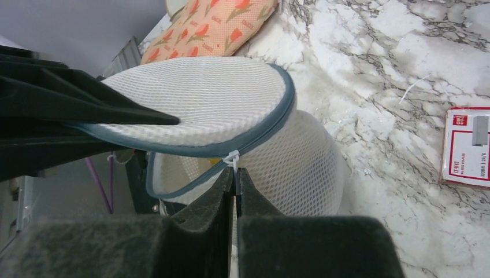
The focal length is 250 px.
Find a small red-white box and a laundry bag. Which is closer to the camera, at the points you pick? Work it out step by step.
Small red-white box: at (465, 171), depth ≈ 21.3 cm
Laundry bag: at (229, 95), depth ≈ 17.0 cm
Comparison: 17.0 < 21.3
Answer: laundry bag
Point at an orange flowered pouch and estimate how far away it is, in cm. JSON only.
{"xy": [216, 24], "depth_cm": 40.9}
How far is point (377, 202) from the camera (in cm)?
25.4
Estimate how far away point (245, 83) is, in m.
0.182
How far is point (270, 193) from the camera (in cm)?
17.0
